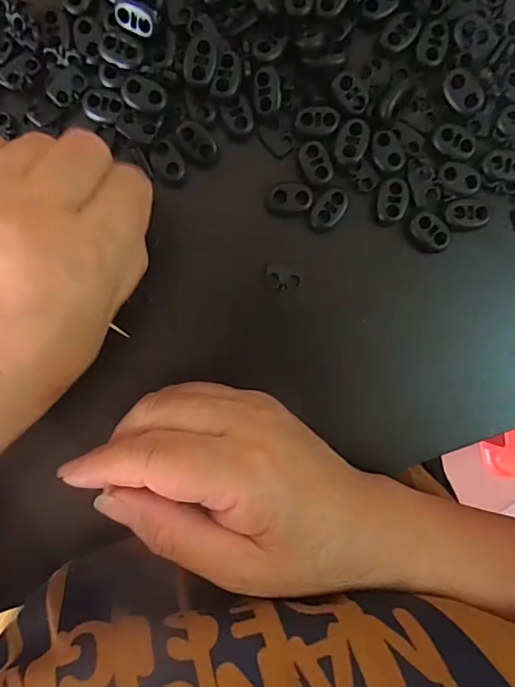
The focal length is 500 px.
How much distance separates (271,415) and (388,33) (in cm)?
17.9

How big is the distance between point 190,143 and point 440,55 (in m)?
0.12

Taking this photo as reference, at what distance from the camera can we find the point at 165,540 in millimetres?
184

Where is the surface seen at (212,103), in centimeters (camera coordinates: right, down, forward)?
(-2.1, -10.9, 22.5)

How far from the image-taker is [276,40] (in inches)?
8.78

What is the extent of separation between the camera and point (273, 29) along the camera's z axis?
22.2cm

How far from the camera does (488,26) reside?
0.22 metres

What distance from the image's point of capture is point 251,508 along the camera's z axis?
17.3cm

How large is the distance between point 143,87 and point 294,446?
0.545 feet

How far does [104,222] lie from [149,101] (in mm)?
83

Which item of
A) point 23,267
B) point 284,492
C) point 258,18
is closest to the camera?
point 23,267

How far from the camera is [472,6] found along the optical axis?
0.23m

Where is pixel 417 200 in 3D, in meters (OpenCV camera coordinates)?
(0.074, -0.067, 0.236)

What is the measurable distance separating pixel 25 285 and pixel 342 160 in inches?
5.90

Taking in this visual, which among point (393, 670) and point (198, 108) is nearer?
point (393, 670)

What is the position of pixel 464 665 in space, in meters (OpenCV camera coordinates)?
(0.070, 0.109, 0.174)

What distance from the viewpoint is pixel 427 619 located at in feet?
0.62

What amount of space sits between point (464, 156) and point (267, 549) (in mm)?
194

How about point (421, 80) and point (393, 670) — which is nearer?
point (393, 670)

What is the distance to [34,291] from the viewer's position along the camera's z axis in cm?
15.8

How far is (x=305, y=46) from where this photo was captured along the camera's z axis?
0.712 feet

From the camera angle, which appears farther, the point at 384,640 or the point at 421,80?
the point at 421,80

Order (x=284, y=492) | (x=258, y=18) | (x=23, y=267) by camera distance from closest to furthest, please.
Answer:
(x=23, y=267), (x=284, y=492), (x=258, y=18)
